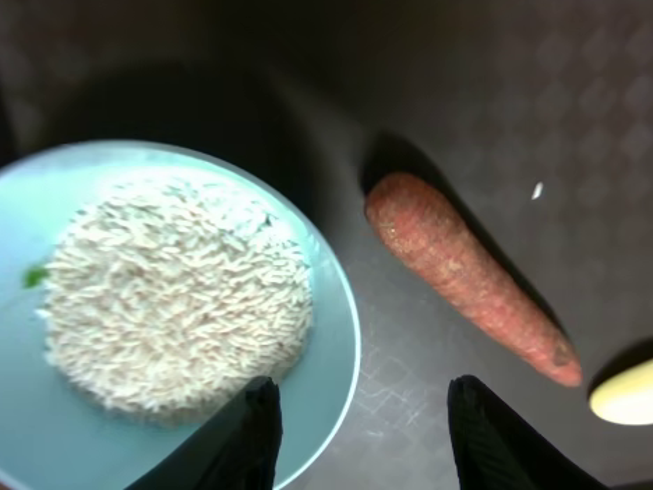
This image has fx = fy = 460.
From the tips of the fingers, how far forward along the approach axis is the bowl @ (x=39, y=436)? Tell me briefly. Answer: Estimated 1.2 in.
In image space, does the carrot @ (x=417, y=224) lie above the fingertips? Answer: Yes.
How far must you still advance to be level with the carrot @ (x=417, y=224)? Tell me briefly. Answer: The carrot: 2.6 in.
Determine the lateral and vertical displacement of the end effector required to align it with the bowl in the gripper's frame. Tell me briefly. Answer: 4.0 in to the left and 1.9 in down.
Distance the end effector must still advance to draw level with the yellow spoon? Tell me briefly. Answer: Close to 3.2 in.
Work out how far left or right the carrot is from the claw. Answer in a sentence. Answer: It's 0.8 in to the right.
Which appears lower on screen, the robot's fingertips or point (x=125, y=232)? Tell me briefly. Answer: The robot's fingertips are lower in the photo.
